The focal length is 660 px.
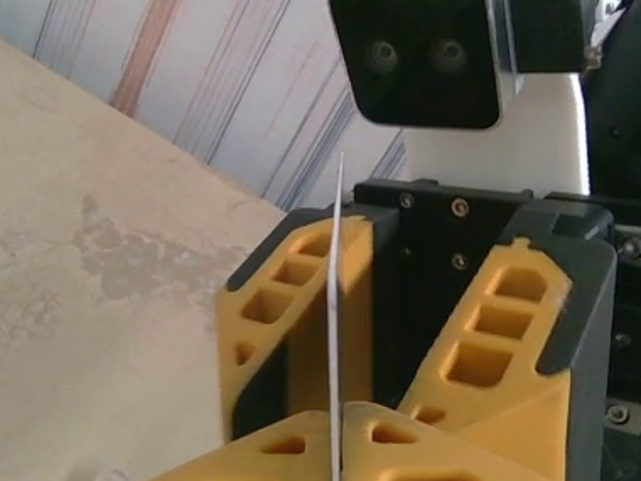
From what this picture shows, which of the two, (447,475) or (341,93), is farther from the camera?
(341,93)

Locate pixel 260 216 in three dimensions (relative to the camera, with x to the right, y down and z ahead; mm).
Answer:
(-60, -24, 663)

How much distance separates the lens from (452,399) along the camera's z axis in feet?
0.371

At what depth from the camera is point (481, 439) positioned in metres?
0.108

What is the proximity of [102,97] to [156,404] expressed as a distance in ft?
1.474

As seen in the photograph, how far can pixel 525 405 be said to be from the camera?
10.9 cm

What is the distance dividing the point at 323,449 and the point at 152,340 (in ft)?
1.356

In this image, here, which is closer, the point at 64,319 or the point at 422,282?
the point at 422,282

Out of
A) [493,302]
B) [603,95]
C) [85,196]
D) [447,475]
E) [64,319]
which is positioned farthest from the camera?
[85,196]

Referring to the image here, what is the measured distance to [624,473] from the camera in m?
0.405

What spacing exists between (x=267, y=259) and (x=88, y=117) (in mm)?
546

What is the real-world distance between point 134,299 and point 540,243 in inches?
15.59

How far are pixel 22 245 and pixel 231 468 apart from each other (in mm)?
453

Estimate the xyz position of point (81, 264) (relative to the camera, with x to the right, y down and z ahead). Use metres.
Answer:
(-0.178, 0.017, 0.493)

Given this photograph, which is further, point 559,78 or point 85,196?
point 85,196

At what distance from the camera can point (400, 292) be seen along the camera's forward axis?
18.9 centimetres

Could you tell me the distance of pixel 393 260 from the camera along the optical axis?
18.3 cm

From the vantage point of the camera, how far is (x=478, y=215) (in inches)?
6.75

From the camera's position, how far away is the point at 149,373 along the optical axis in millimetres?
449

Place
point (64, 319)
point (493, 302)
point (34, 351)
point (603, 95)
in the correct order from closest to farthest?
1. point (493, 302)
2. point (603, 95)
3. point (34, 351)
4. point (64, 319)

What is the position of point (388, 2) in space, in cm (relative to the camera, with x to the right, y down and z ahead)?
(1.6, -5.7, 15.5)

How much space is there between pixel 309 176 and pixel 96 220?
10.72 inches

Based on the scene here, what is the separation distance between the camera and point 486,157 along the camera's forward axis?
0.179 m
